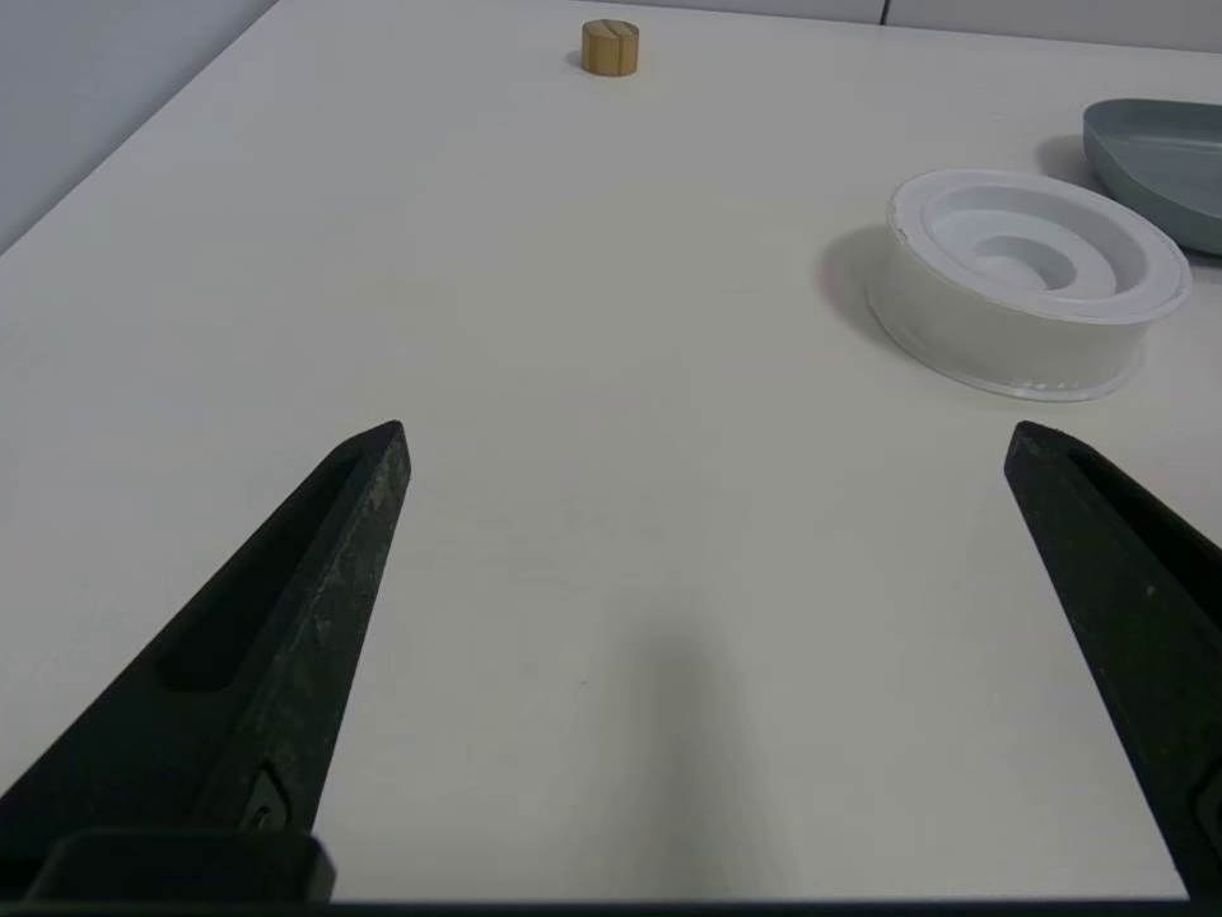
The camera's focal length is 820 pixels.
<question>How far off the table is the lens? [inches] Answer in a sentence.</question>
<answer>The camera is 6.7 inches above the table.</answer>
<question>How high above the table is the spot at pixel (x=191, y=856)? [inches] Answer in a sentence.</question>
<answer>Measured up from the table, the spot at pixel (x=191, y=856) is at 4.4 inches.</answer>
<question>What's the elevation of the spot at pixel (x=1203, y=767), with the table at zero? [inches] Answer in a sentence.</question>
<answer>Measured up from the table, the spot at pixel (x=1203, y=767) is at 3.8 inches.</answer>
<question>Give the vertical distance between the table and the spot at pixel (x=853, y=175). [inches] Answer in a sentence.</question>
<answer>Measured up from the table, the spot at pixel (x=853, y=175) is at 0.0 inches.</answer>
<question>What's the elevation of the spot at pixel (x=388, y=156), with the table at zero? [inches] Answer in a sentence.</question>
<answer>The spot at pixel (x=388, y=156) is 0.0 inches above the table.</answer>
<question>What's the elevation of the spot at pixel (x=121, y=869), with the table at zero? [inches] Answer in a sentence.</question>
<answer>Measured up from the table, the spot at pixel (x=121, y=869) is at 4.4 inches.</answer>
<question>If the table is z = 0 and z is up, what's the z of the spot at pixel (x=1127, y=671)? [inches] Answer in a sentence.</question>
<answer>Measured up from the table, the spot at pixel (x=1127, y=671) is at 3.6 inches.</answer>
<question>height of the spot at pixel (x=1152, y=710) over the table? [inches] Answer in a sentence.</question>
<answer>The spot at pixel (x=1152, y=710) is 3.6 inches above the table.</answer>
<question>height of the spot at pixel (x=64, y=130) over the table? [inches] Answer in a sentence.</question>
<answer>Measured up from the table, the spot at pixel (x=64, y=130) is at 0.7 inches.</answer>
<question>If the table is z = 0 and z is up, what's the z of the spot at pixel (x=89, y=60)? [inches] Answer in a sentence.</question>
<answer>The spot at pixel (x=89, y=60) is 1.3 inches above the table.</answer>
